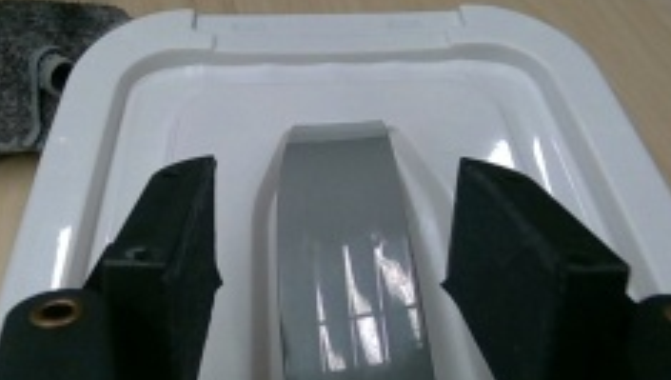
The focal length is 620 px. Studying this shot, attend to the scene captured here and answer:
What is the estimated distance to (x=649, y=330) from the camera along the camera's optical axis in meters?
0.069

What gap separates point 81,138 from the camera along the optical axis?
0.562ft

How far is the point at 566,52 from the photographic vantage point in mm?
212

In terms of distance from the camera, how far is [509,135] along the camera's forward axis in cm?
20.9

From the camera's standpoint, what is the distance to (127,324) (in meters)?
0.071

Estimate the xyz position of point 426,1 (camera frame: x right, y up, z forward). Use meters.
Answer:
(0.064, 0.135, 0.446)

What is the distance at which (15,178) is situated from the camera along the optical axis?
0.323m

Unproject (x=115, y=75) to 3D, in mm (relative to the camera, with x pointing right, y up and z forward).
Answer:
(-69, 36, 186)

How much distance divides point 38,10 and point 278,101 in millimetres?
241

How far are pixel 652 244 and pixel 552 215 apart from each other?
9.4 cm

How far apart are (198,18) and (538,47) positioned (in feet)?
0.380

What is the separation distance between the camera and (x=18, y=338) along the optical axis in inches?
2.35

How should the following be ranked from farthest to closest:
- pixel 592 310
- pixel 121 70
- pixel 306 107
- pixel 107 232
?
1. pixel 306 107
2. pixel 121 70
3. pixel 107 232
4. pixel 592 310

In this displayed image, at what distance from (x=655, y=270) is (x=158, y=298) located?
131 mm

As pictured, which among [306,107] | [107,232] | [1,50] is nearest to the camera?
[107,232]

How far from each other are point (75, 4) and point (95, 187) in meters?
0.258

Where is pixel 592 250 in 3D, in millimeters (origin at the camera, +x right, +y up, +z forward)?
(30, -7, 77)

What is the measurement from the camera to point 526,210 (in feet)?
0.280

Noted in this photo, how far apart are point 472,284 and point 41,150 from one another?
29.0 cm

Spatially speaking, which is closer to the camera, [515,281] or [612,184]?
[515,281]

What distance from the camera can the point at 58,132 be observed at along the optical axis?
17.2 centimetres

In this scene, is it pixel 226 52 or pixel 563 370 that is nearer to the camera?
pixel 563 370

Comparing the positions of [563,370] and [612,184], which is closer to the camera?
[563,370]
